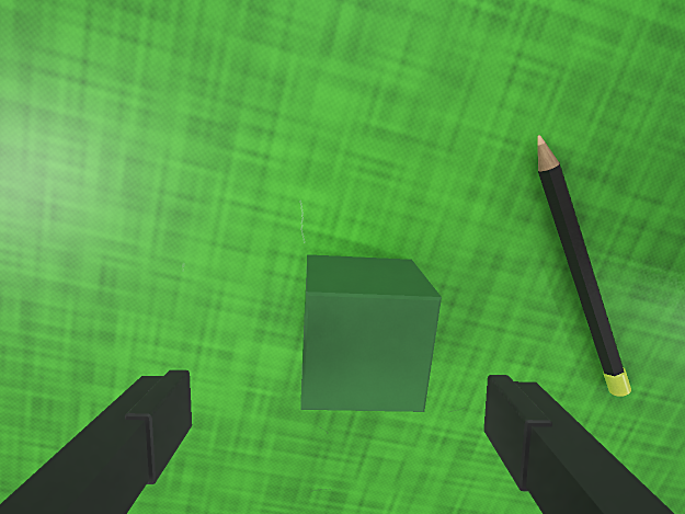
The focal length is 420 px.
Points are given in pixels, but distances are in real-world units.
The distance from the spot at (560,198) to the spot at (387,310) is 9.8 cm.
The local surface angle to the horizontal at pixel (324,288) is 88°.
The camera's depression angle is 73°.
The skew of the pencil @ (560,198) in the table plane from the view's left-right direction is 64°.
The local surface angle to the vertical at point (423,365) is 88°.
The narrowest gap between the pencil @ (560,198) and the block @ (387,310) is 6.6 cm.
